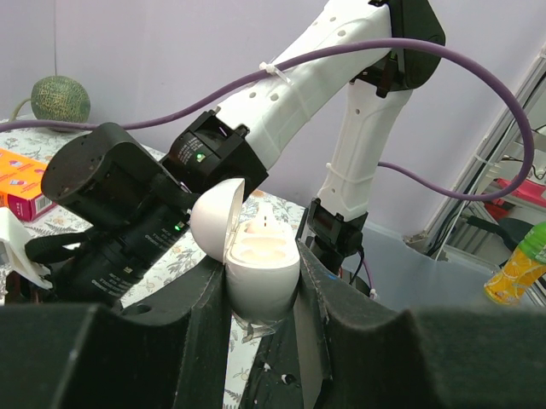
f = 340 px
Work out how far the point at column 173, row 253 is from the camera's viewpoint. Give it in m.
Looks like 0.53 meters.

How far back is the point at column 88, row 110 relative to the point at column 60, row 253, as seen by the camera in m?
It's 0.51 meters farther away.

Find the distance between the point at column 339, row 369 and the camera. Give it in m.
0.06 meters.

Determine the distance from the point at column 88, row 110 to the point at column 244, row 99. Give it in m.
0.63 meters

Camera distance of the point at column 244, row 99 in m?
Depth: 0.30 meters.

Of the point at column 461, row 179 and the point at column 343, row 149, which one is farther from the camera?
My answer is the point at column 461, row 179.

